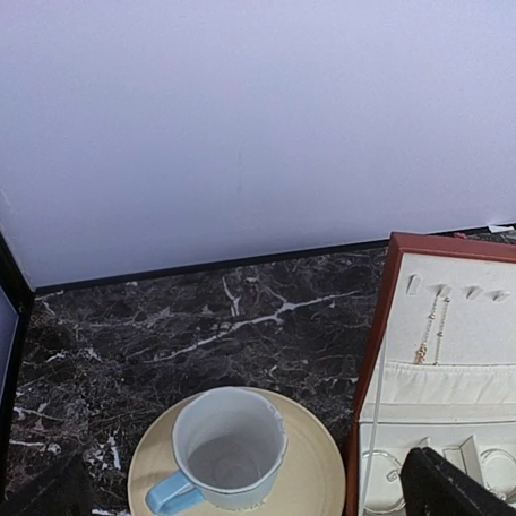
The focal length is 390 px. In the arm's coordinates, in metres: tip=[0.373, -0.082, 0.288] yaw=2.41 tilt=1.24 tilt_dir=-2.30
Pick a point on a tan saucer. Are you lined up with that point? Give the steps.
Tan saucer: at (300, 512)
Going straight down, the gripper lands: below the picture
Error right in the picture ≈ 0.047 m
Error up in the picture ≈ 0.045 m
Picture right, in the arm's axes = (cos(yaw), sin(yaw)) = (cos(2.41), sin(2.41)) = (-0.744, 0.668)
Picture up, in the arm's axes = (-sin(yaw), cos(yaw)) = (-0.668, -0.744)
Move = error right · picture right + error up · picture up = 0.047 · (-0.744, 0.668) + 0.045 · (-0.668, -0.744) = (-0.065, -0.002) m
Goal = tip + move = (0.373, -0.082) + (-0.065, -0.002) = (0.308, -0.084) m
Distance to move = √((-0.065)² + (-0.002)²) = 0.065 m
Lined up (within 0.02 m)? 0.065 ≥ 0.02, so no
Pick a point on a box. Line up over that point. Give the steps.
Box: at (487, 334)
Going straight down, the gripper lands: below the picture
Error right in the picture ≈ 0.204 m
Error up in the picture ≈ 0.138 m
Picture right, in the arm's axes = (cos(yaw), sin(yaw)) = (cos(2.41), sin(2.41)) = (-0.744, 0.668)
Picture up, in the arm's axes = (-sin(yaw), cos(yaw)) = (-0.668, -0.744)
Move = error right · picture right + error up · picture up = 0.204 · (-0.744, 0.668) + 0.138 · (-0.668, -0.744) = (-0.244, 0.034) m
Goal = tip + move = (0.373, -0.082) + (-0.244, 0.034) = (0.129, -0.048) m
Distance to move = √((-0.244)² + 0.034²) = 0.246 m
Already lined up (within 0.02 m)? 0.246 ≥ 0.02, so no
